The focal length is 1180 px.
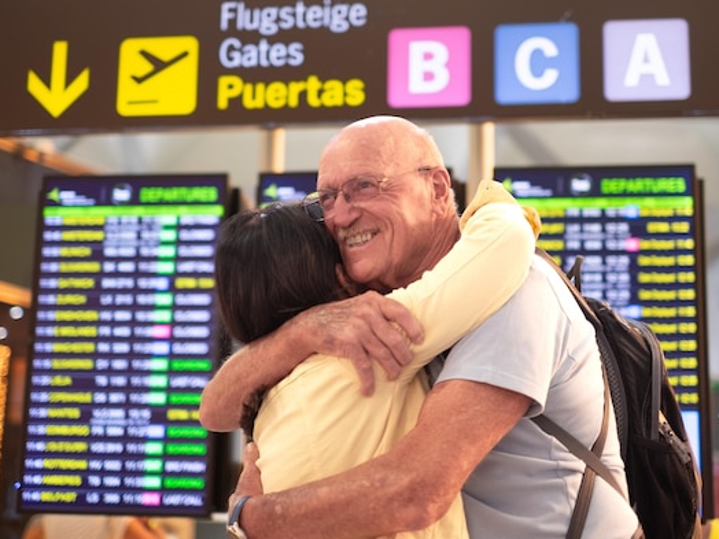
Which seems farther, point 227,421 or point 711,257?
point 711,257

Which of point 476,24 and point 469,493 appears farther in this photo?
point 476,24

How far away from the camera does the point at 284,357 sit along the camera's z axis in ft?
6.89

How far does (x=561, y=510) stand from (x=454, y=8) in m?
2.69

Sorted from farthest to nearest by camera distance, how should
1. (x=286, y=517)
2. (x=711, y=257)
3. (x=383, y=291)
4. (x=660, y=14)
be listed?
1. (x=711, y=257)
2. (x=660, y=14)
3. (x=383, y=291)
4. (x=286, y=517)

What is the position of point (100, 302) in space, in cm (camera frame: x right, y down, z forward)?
(-106, 13, 481)

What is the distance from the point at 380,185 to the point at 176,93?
90.0 inches

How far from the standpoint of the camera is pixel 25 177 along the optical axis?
573 cm

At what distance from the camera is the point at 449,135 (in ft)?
24.1

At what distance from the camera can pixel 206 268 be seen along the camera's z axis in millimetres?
4736

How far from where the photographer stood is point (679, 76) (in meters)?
4.29

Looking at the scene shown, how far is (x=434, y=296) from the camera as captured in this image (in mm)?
2022

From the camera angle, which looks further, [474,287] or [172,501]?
[172,501]

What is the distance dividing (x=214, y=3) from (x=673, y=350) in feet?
7.17

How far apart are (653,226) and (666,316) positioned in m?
0.35

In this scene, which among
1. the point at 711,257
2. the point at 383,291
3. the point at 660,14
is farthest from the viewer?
the point at 711,257

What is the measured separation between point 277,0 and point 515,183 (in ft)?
3.78

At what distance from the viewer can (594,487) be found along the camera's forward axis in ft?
6.97

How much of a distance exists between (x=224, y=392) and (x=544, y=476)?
62cm

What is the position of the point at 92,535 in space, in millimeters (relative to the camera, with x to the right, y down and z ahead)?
(-1115, 1112, 4907)

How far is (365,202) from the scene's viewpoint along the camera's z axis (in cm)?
242

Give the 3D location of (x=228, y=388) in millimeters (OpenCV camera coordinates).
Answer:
(-249, 227, 2238)

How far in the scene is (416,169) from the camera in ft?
8.15
